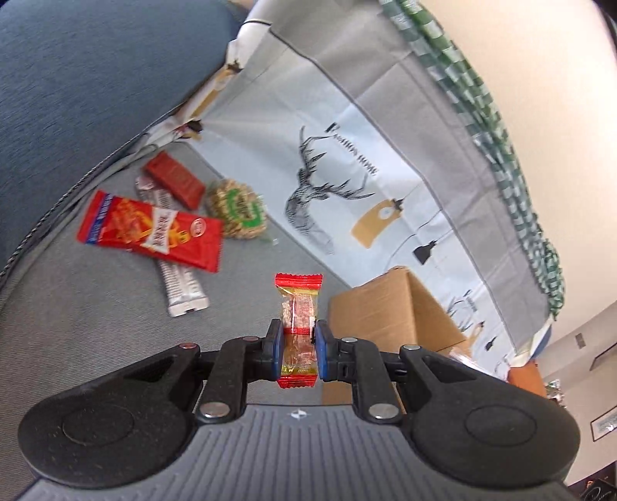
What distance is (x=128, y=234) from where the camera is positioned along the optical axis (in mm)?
227

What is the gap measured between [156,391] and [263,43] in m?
0.507

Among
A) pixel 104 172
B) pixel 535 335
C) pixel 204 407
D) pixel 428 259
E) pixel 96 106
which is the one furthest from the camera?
pixel 535 335

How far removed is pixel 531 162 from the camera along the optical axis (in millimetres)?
656

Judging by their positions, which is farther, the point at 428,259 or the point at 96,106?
the point at 428,259

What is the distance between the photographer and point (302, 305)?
6.09 inches

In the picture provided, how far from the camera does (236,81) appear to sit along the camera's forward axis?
416 mm

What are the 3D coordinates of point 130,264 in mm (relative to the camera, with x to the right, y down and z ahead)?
(-154, 6, 229)

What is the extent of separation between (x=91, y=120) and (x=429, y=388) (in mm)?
234

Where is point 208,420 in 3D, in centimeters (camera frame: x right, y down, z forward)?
(-2.1, 3.8, 5.6)

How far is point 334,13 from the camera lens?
0.363 metres

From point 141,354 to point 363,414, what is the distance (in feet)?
0.673

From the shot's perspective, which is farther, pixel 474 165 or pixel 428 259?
pixel 428 259

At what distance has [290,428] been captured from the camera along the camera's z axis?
0.183 feet

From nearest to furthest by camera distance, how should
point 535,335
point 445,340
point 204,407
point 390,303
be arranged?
point 204,407 → point 390,303 → point 445,340 → point 535,335

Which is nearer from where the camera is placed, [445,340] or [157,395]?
[157,395]

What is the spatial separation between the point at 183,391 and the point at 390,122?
1.822ft

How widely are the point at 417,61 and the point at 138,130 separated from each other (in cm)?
49.3

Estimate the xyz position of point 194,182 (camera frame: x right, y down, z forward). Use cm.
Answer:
(-12.9, -9.1, 32.6)

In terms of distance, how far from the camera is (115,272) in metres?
0.214

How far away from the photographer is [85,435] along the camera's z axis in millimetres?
41

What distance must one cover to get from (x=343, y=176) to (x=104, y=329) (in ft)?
1.483

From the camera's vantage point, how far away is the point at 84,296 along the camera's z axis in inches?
7.12
